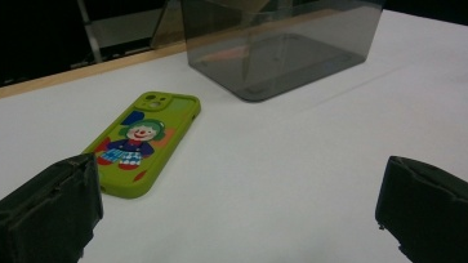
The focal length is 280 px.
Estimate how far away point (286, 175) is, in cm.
23.4
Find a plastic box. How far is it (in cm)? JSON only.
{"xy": [281, 44], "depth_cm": 29.3}
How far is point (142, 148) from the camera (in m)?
0.25
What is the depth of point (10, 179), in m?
0.24
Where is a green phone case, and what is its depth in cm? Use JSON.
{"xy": [146, 141], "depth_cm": 26.2}
